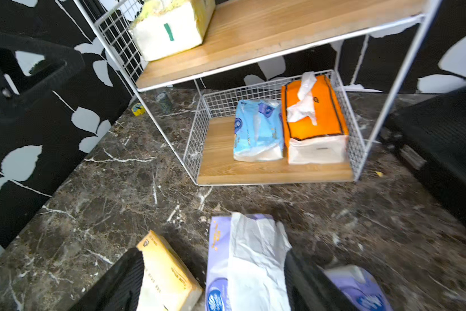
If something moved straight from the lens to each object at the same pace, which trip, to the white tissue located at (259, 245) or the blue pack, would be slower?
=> the blue pack
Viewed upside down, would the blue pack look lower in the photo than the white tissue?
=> yes
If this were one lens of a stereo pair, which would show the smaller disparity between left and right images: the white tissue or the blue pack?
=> the blue pack
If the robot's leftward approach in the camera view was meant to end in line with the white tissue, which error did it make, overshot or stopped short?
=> overshot
